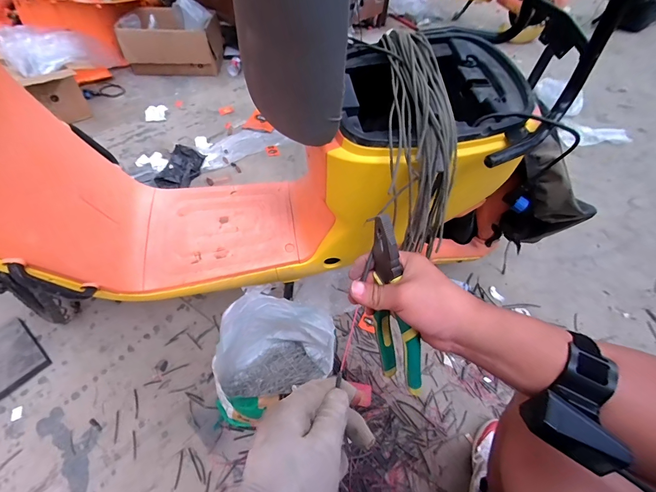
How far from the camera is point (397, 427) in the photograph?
0.741 meters

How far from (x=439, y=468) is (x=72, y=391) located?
2.860 feet

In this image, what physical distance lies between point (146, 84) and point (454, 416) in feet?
6.972

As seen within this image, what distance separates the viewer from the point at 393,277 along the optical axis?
0.320 m

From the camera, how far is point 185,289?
0.685m

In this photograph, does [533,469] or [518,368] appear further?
[533,469]

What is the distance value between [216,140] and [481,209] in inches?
47.15

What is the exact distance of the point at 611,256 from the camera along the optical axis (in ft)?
3.601

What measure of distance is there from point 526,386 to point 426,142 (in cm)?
31.0

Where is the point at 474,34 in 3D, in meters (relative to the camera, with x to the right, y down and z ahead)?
(0.264, -0.380, 0.567)

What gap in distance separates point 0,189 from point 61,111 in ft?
4.277

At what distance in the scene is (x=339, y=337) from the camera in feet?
2.869

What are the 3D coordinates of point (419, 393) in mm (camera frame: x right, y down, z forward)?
(231, 373, 797)

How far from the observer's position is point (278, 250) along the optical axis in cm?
72.1

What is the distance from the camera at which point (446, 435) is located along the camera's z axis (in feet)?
2.413

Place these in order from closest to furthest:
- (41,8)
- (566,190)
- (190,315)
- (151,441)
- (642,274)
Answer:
(566,190) < (151,441) < (190,315) < (642,274) < (41,8)

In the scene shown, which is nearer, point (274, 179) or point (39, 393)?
point (39, 393)

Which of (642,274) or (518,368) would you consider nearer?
(518,368)

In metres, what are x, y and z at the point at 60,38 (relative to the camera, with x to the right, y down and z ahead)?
(-1.193, -0.924, 1.405)

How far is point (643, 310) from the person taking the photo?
966 millimetres

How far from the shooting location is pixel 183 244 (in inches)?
28.36

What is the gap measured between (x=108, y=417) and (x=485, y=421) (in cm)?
88.6

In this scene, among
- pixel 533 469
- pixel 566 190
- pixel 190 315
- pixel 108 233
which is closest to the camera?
pixel 533 469
